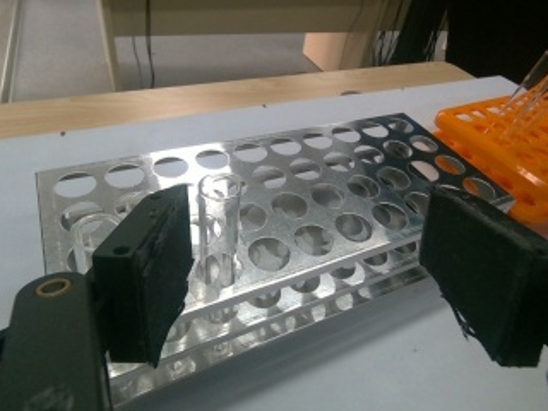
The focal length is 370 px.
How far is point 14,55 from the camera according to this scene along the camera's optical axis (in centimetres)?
187.3

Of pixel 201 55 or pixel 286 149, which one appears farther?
pixel 201 55

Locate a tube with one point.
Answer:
(218, 232)

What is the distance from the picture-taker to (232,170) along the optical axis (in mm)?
201

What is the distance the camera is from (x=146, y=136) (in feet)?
1.11

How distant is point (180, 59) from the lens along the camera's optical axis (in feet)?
6.71

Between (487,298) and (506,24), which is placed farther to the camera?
(506,24)

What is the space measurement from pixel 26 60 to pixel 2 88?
31.2cm

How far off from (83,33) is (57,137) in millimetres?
2306

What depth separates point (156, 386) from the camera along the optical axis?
175 mm

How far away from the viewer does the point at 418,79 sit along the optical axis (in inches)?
22.14

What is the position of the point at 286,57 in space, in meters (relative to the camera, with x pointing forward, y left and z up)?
(2.260, -0.077, 0.901)

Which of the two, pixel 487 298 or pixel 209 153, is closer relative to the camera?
pixel 487 298

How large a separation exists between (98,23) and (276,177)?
266.7cm

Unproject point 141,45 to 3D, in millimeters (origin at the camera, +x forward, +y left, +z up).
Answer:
(1466, 529, 638)

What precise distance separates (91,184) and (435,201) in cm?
16.5

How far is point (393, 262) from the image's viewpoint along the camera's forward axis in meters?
0.21

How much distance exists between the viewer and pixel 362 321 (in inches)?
9.07
